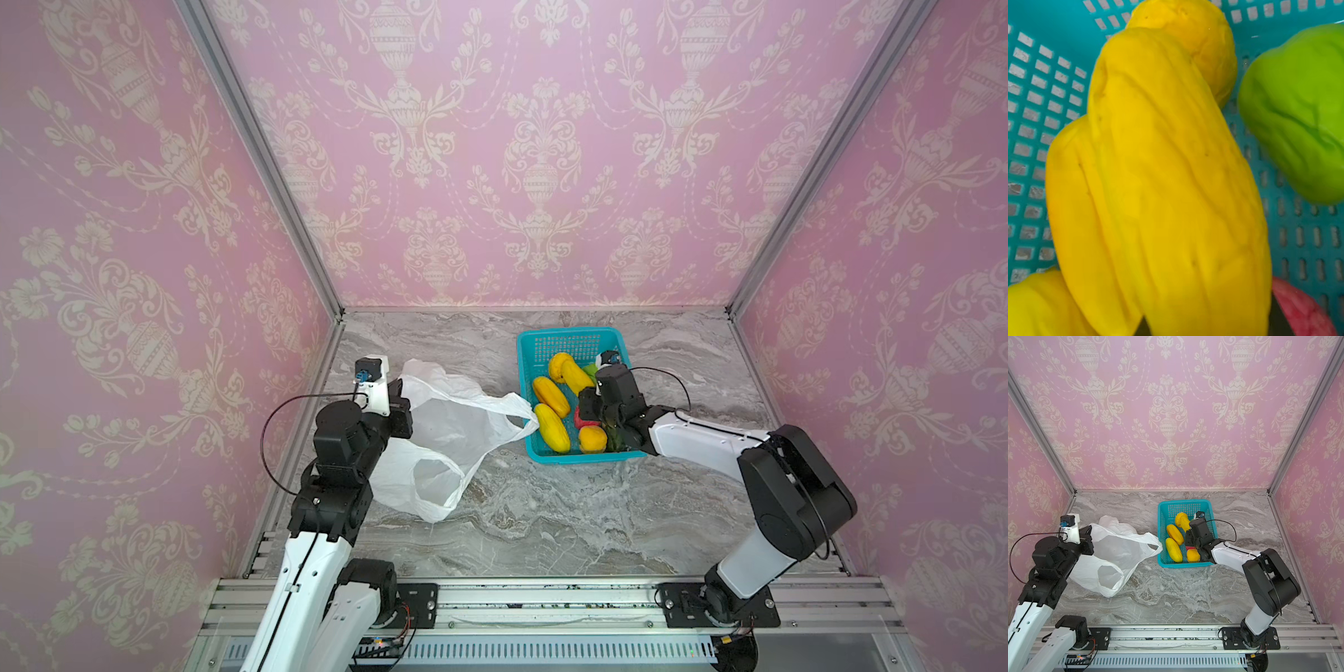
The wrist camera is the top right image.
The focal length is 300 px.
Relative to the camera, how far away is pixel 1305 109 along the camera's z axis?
0.113 metres

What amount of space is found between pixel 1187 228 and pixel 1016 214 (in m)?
0.145

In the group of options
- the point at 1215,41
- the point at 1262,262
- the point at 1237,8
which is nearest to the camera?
the point at 1262,262

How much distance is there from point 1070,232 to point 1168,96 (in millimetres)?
99

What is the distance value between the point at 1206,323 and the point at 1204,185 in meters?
0.029

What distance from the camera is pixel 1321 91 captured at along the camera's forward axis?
109 millimetres

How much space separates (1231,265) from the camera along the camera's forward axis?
0.073 metres

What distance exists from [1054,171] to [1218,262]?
0.124 metres

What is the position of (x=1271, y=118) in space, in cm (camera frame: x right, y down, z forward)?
(4.1, -2.0, 12.4)

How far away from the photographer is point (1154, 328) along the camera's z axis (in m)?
0.073

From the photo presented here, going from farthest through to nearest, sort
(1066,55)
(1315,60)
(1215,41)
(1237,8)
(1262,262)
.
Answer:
(1066,55)
(1237,8)
(1215,41)
(1315,60)
(1262,262)

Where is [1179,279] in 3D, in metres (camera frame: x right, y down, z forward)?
(0.002, 0.023, 0.071)

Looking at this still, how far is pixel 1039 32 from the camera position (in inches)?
7.82

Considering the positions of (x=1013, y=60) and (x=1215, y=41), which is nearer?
(x=1215, y=41)

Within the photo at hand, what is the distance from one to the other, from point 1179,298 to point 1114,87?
0.053m

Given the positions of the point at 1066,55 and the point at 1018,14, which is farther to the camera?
the point at 1066,55

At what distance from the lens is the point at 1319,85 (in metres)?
0.110

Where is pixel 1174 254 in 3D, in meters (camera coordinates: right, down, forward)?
(0.000, 0.018, 0.072)

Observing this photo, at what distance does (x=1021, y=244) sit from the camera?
0.185m

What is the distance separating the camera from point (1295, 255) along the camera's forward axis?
0.158 metres

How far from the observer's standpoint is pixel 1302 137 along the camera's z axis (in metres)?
0.115

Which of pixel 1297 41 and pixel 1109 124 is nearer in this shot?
pixel 1109 124

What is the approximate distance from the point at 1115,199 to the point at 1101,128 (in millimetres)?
19
